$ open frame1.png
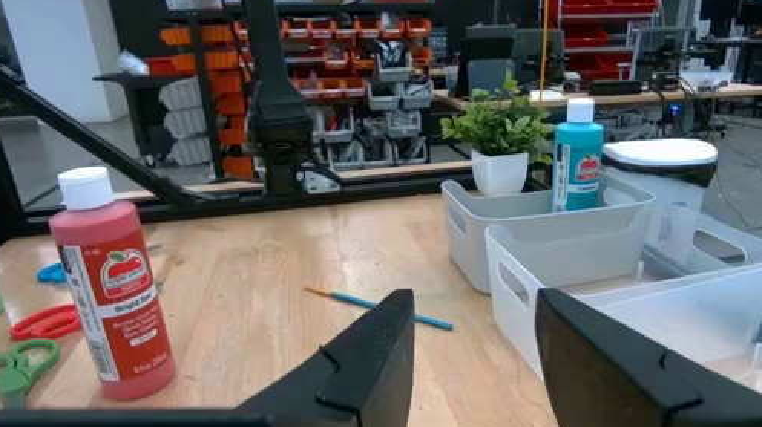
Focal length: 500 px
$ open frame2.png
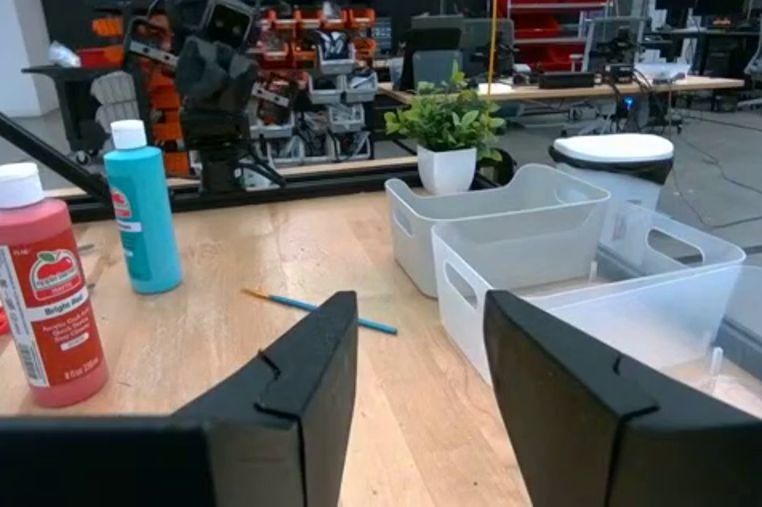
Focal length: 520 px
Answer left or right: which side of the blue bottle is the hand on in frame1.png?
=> left
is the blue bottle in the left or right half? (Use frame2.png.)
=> left
